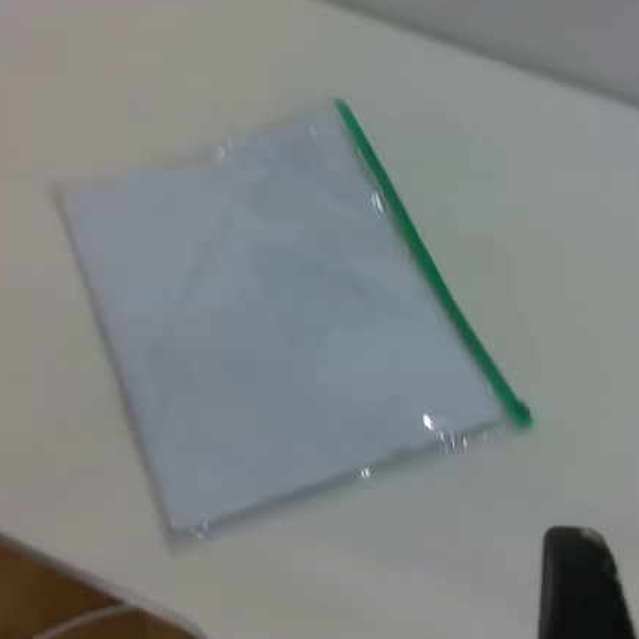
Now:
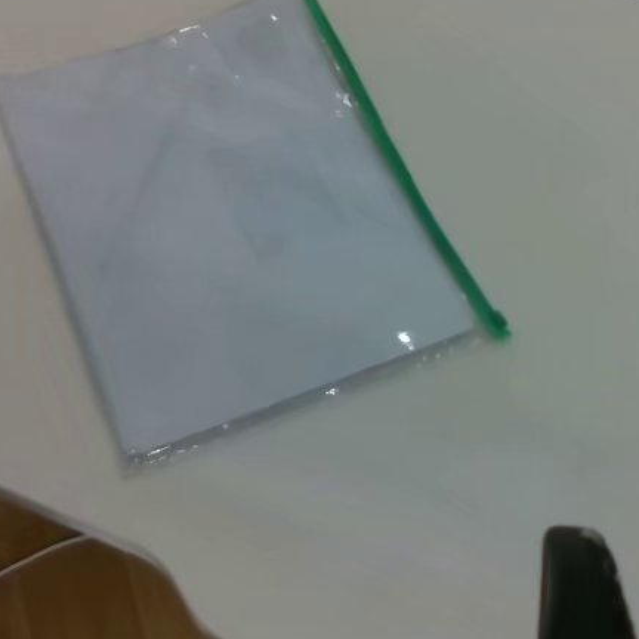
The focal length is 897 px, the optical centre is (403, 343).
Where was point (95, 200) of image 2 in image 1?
[149, 294]
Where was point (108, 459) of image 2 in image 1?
[156, 534]
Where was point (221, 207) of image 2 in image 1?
[263, 301]
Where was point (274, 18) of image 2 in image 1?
[314, 132]
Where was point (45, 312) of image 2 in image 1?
[101, 397]
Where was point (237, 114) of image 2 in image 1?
[280, 217]
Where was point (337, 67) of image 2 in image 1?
[372, 174]
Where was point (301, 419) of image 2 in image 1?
[335, 499]
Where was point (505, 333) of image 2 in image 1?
[528, 422]
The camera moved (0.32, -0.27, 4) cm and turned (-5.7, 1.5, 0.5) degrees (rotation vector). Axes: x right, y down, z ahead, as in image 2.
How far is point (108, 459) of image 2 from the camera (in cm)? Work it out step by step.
In image 1: (156, 534)
Lens distortion: small
Without the rotation = (156, 534) rotated by (5.7, -1.5, -0.5) degrees = (136, 446)
Disparity in x = 136 - 108 = 28 px
Pixels from centre = 136 - 403 = -267 px
Depth = (focal length · move right - pixels from centre · move ahead) / disparity = (897 · 0.32 - (-267) · 4) / 28 = (287.04 - (-1068)) / 28 = 1355.04 / 28 = 48.4 cm
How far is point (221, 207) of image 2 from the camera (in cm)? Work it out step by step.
In image 1: (263, 301)
Lens distortion: small
Without the rotation = (263, 301) rotated by (5.7, -1.5, -0.5) degrees = (237, 212)
Disparity in x = 237 - 221 = 16 px
Pixels from centre = 237 - 403 = -166 px
Depth = (focal length · move right - pixels from centre · move ahead) / disparity = (897 · 0.32 - (-166) · 4) / 16 = (287.04 - (-664)) / 16 = 951.04 / 16 = 59.4 cm
